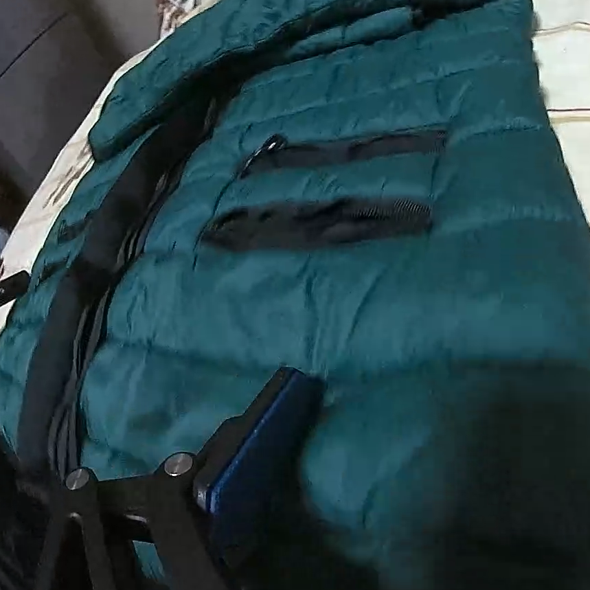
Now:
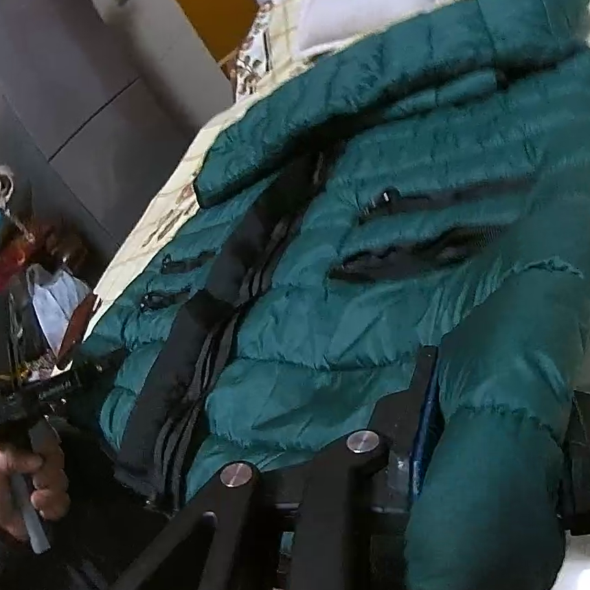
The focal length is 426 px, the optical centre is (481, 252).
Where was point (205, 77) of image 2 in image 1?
[140, 13]
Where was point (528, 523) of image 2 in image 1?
on the gripper
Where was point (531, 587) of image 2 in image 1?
on the gripper
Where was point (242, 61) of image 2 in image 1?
out of view
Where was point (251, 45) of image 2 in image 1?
out of view
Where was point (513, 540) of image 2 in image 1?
on the gripper
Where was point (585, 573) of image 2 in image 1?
out of view
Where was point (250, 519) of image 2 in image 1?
on the gripper
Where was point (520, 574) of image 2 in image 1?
on the gripper
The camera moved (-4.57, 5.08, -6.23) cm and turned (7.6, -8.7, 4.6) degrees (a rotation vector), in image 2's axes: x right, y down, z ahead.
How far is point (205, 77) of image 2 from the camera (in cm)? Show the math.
In image 1: (140, 13)
Lens distortion: too large to triangulate
Depth ≈ 139.5 cm
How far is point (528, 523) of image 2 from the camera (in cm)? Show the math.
In image 1: it moves with the camera, so can't triangulate
Depth ≈ 6.3 cm
